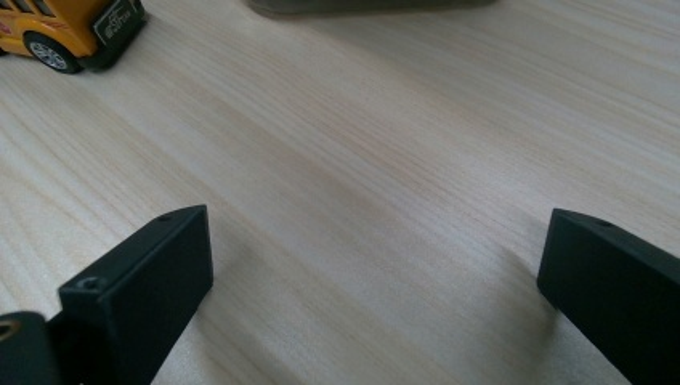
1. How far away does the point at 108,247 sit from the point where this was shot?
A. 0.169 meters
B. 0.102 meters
B. 0.102 meters
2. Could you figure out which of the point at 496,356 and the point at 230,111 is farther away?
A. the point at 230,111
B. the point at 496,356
A. the point at 230,111
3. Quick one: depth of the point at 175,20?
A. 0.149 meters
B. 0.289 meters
A. 0.149 meters
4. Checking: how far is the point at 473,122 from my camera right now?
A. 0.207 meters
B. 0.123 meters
B. 0.123 meters
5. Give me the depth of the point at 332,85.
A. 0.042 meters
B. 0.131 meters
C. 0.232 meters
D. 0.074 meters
B. 0.131 meters
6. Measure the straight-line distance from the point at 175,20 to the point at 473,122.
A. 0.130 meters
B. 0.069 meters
A. 0.130 meters
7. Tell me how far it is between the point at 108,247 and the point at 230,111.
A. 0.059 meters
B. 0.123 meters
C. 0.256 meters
A. 0.059 meters
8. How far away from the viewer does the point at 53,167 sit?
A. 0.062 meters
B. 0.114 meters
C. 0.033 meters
B. 0.114 meters
